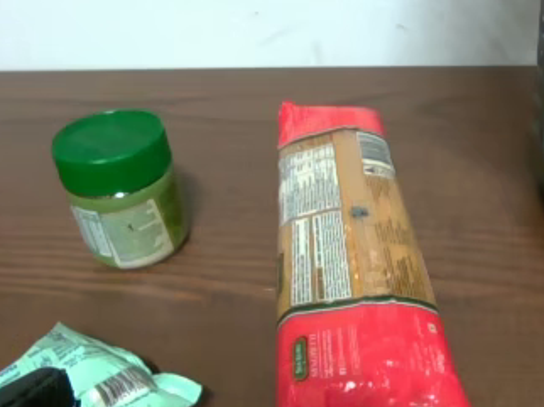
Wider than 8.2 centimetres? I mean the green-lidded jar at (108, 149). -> No
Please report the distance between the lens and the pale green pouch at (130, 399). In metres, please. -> 0.240
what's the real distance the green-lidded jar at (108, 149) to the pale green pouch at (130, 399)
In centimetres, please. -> 14.6
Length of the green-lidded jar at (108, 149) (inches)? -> 3.9
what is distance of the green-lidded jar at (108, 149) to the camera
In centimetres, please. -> 31.6
